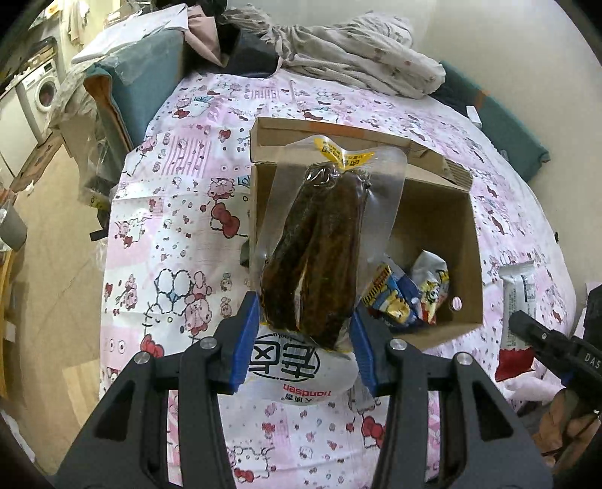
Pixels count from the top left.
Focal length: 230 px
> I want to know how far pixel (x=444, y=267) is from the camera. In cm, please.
25.6 centimetres
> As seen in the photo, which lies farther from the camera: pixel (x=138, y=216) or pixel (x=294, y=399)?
pixel (x=138, y=216)
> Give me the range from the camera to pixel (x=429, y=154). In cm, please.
33.5 centimetres
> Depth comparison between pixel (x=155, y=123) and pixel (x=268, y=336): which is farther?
pixel (x=155, y=123)
